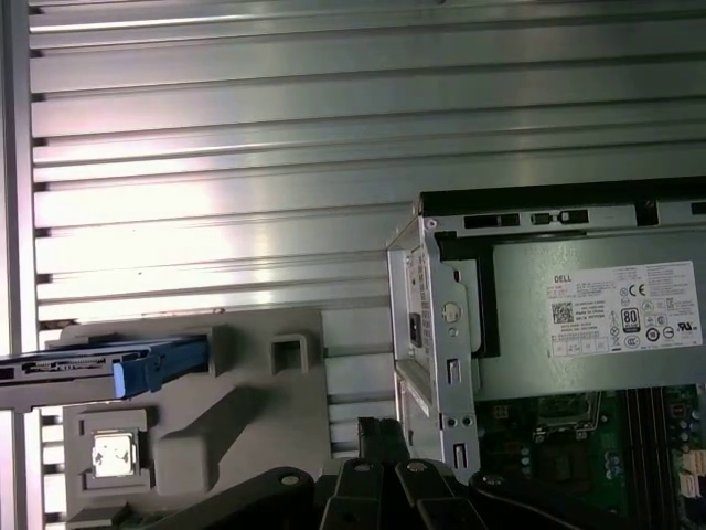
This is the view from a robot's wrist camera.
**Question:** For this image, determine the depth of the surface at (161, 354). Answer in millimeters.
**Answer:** 247 mm.

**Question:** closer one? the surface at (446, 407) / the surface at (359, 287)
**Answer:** The surface at (446, 407).

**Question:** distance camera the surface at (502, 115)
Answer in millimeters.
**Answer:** 386 mm.

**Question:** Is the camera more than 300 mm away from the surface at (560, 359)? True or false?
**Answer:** False.

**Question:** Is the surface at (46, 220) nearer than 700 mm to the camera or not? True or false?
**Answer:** True.

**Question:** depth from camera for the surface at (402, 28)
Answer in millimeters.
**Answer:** 389 mm.

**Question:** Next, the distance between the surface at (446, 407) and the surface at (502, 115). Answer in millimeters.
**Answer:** 290 mm.

